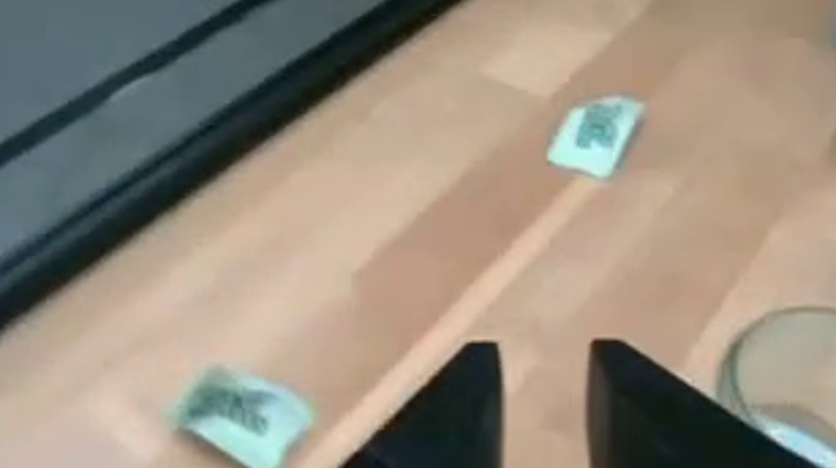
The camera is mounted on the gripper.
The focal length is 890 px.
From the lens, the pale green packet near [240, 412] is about 34.0 cm away.
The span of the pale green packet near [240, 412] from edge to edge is 3.1 cm.
